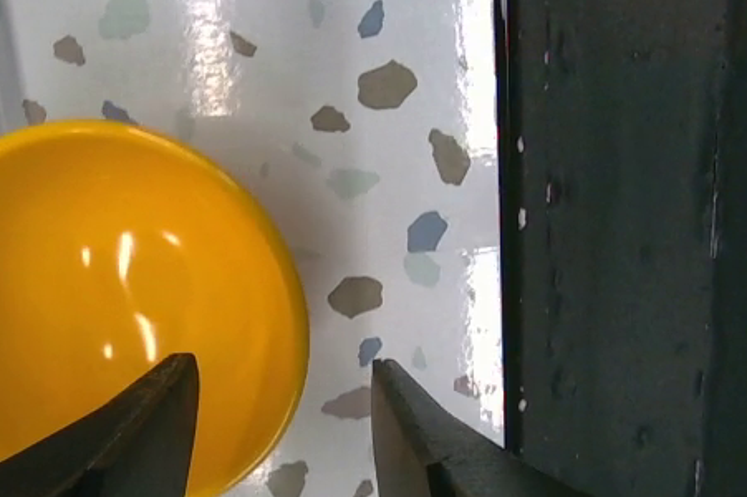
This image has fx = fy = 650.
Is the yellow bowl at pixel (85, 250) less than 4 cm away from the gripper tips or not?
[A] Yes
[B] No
[B] No
